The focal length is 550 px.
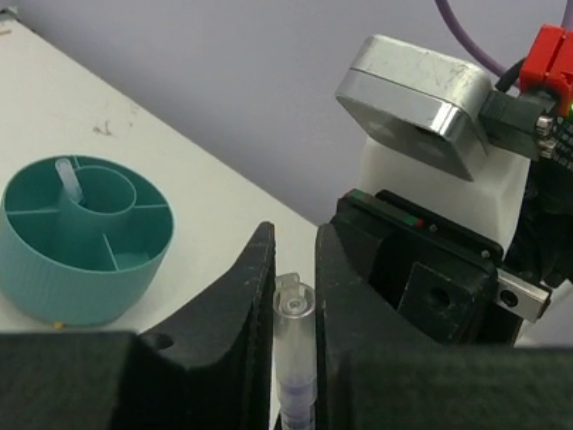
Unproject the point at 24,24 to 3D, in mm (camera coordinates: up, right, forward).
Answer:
(315, -432, 915)

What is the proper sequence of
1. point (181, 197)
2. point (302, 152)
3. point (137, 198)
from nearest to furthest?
point (137, 198) → point (181, 197) → point (302, 152)

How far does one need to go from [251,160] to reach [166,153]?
0.14 meters

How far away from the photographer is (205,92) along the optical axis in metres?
0.83

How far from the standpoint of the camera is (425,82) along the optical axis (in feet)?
0.49

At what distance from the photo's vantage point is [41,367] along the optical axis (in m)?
0.04

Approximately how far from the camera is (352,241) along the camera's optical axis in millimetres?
186

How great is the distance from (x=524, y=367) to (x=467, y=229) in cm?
15.6

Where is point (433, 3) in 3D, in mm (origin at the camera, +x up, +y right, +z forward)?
(261, 181, 652)

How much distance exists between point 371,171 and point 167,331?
0.429 feet

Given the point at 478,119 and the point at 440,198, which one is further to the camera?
the point at 440,198

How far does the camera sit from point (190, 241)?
2.203ft

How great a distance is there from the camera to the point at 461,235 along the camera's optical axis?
18.1 centimetres

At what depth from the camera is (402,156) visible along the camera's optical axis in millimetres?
188

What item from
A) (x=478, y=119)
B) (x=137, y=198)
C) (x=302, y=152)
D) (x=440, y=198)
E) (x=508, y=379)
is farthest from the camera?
(x=302, y=152)

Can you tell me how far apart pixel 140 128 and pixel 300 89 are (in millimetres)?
234

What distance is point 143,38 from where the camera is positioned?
83.8 cm

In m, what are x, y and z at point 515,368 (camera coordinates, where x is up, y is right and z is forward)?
(-0.009, 0.014, 0.034)

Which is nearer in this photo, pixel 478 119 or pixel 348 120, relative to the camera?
pixel 478 119

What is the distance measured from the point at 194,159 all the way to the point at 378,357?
0.78 m

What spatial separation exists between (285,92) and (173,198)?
0.724ft

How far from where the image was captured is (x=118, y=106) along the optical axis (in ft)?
2.65
